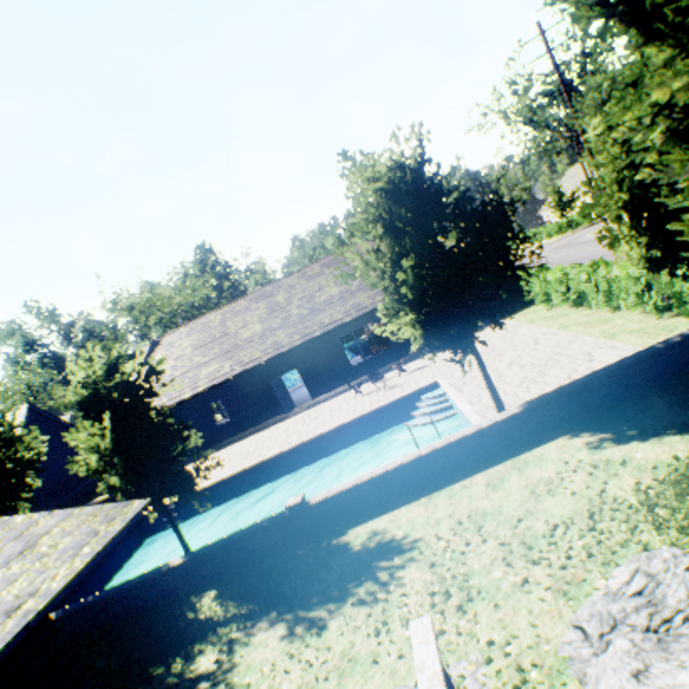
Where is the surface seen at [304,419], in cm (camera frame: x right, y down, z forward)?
(-209, 400, 2780)

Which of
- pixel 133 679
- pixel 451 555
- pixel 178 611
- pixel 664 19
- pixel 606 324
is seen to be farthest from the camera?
pixel 606 324

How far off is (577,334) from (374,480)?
10.9 m

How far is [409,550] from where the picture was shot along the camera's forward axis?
1002 cm

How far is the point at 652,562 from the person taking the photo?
19.7 feet

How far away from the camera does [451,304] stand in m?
13.2

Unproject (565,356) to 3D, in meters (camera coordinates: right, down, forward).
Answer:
(7.23, 0.43, 17.49)

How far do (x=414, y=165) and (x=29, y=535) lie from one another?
10.0 meters

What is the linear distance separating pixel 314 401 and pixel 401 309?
1994 cm

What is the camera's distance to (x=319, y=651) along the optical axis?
830 centimetres

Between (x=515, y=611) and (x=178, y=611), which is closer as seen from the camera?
(x=515, y=611)

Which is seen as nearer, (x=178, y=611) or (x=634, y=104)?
(x=634, y=104)

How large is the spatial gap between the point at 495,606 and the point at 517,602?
1.02ft

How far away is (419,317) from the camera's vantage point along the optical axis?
43.8ft

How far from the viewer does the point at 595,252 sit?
3844cm

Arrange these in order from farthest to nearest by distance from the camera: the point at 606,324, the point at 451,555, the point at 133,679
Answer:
the point at 606,324 > the point at 133,679 > the point at 451,555

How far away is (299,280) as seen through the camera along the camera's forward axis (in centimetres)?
3633

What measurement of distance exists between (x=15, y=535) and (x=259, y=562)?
6.90m

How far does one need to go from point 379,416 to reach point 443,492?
10.9m

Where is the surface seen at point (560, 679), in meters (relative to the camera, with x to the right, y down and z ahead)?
(2.40, 3.74, 5.81)

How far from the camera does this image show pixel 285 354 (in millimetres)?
32202

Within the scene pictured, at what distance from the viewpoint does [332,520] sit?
12699 mm

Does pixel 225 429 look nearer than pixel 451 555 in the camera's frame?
No
